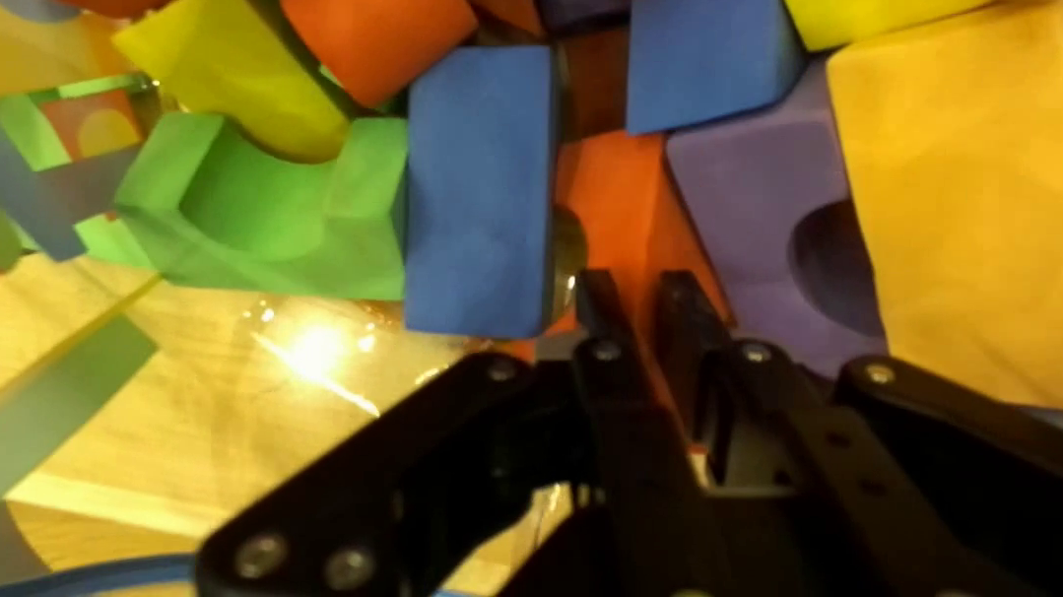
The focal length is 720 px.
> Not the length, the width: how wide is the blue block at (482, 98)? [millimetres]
~35 millimetres
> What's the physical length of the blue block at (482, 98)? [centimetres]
~6.8 centimetres
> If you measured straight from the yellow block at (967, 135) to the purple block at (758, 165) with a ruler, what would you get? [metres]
~0.039 metres
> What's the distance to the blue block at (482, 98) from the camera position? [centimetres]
~16.7 centimetres
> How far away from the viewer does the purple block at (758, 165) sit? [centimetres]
~15.4 centimetres
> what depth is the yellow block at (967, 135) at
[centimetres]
~14.0 centimetres
